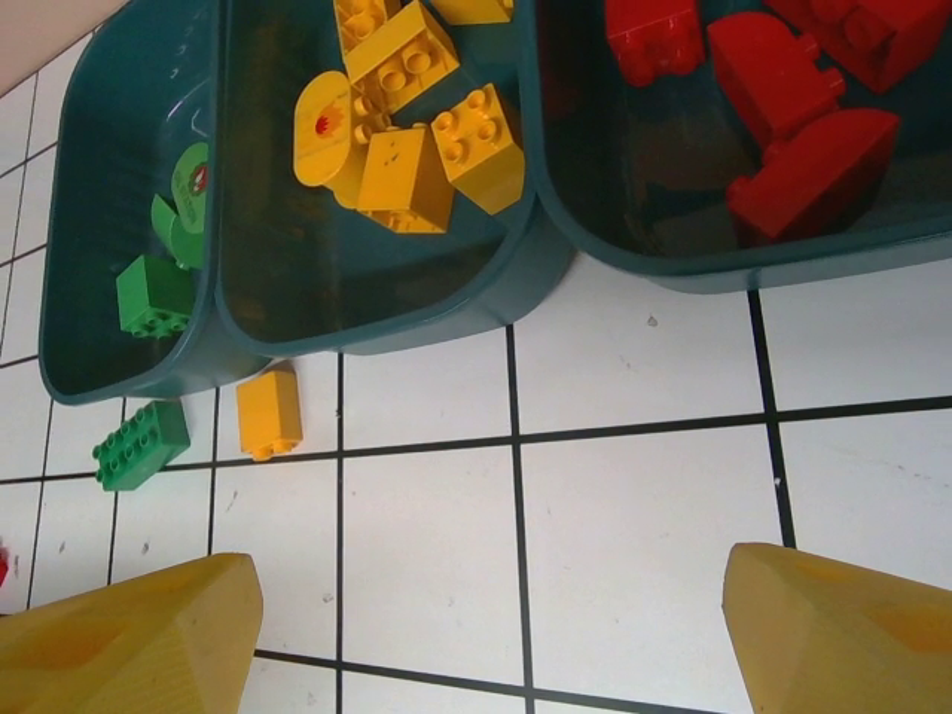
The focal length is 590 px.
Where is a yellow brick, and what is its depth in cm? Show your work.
Location: (478, 134)
Edge pixels: (466, 98), (502, 208)
Size in pixels = √((502 - 466)² + (208 - 98)²) = 116 px
Physical size ≈ 4.9 cm
Depth = focal length × physical size / size in pixels = 590 × 4.9 / 116 = 24.9 cm
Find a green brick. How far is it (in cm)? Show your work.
Location: (150, 439)
Edge pixels: (98, 479), (184, 412)
Size in pixels = √((184 - 98)² + (479 - 412)²) = 109 px
Physical size ≈ 6.7 cm
Depth = focal length × physical size / size in pixels = 590 × 6.7 / 109 = 36.3 cm
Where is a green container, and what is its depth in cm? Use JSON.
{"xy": [140, 103], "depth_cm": 40.4}
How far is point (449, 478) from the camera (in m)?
0.266
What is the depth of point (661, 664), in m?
0.209
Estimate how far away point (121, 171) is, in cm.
39.8
